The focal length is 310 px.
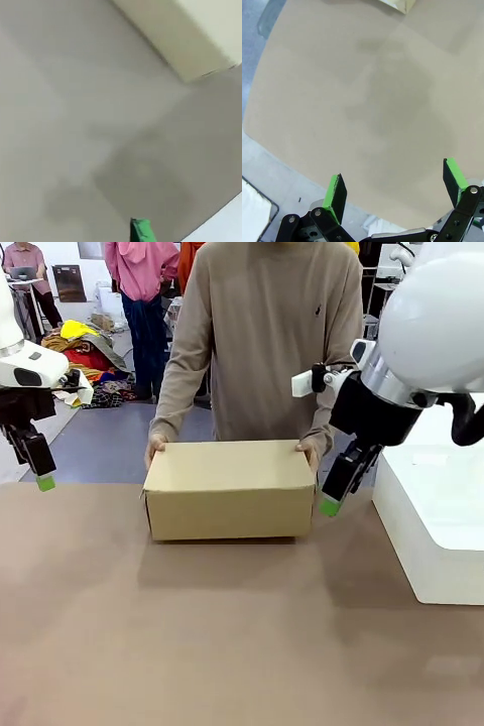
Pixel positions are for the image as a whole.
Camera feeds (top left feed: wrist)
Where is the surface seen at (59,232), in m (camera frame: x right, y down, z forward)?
(-0.078, 0.145, 0.378)

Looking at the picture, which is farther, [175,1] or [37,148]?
[37,148]

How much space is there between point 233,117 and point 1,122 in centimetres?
30.3

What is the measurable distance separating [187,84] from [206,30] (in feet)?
0.429

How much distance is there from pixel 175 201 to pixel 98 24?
0.248 meters

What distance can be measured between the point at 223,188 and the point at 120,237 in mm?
155

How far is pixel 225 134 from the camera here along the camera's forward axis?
0.402 m

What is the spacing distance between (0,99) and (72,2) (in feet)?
0.494

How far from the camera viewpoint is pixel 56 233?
14.86 inches

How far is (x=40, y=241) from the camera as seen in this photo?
37.5cm

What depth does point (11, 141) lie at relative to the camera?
36.3 cm

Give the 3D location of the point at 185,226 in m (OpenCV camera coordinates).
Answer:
(0.093, 0.143, 0.402)

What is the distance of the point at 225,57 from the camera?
269 millimetres

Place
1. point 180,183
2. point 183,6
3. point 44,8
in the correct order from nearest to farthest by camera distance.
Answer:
point 183,6
point 44,8
point 180,183

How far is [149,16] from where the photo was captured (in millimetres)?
326

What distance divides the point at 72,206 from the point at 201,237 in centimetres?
17.5

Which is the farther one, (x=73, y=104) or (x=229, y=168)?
(x=229, y=168)

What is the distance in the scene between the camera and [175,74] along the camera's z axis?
38.7 cm

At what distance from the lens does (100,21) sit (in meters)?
0.372

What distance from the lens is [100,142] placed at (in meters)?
0.379

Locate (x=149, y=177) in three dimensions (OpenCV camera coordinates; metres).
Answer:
(0.038, 0.072, 0.390)

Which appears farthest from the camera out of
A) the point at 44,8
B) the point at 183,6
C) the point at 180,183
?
the point at 180,183

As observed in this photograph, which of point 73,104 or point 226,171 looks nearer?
point 73,104
